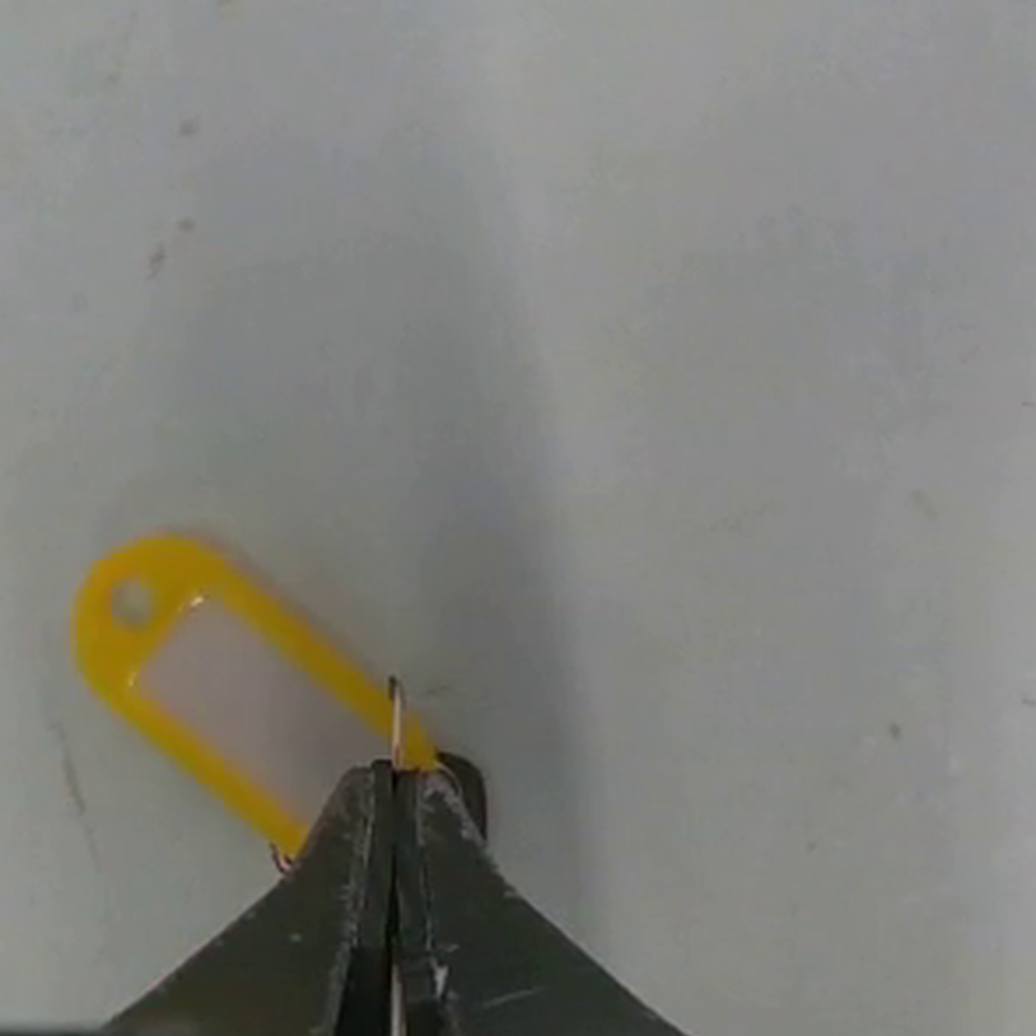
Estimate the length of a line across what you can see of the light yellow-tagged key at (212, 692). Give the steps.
True size ≈ 2.3 cm
Edges: (165, 747), (286, 607)
Size in the image = sqrt((286 - 165)^2 + (747 - 607)^2) = 185 px
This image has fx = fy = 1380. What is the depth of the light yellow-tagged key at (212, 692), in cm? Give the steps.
Distance from the camera = focal length * true size / size in the image = 1380 * 2.3 / 185 = 17.2 cm
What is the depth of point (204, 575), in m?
0.165
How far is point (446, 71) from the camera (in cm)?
16.0
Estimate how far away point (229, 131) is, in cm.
16.5
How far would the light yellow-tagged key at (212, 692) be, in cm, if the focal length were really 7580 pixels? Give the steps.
Distance from the camera = focal length * true size / size in the image = 7580 * 2.3 / 185 = 94.2 cm
